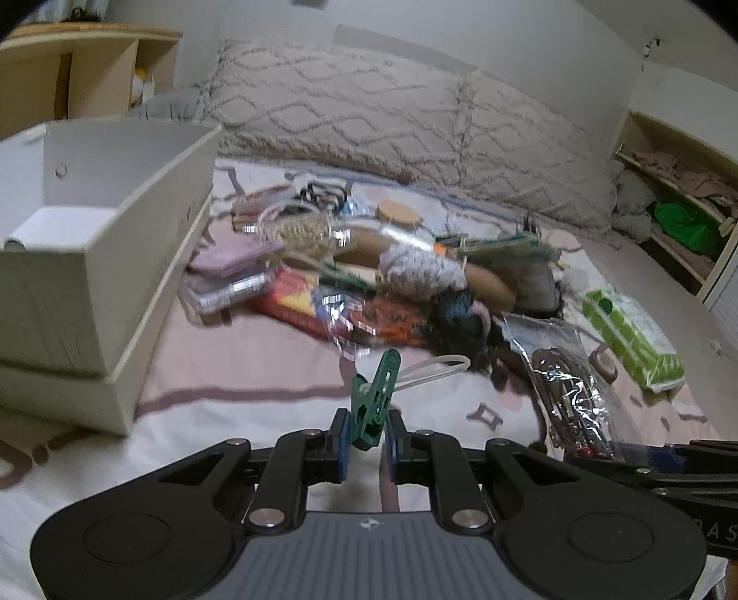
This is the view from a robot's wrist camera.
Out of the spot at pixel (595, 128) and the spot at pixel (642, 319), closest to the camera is the spot at pixel (642, 319).
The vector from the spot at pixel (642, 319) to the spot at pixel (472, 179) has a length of 60.5 cm.
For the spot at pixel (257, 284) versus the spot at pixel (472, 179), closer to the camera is the spot at pixel (257, 284).
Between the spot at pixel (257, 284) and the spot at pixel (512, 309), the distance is 25.2 cm.
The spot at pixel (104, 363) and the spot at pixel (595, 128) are 186.1 cm apart.
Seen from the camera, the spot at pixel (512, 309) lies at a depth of 33.9 cm.
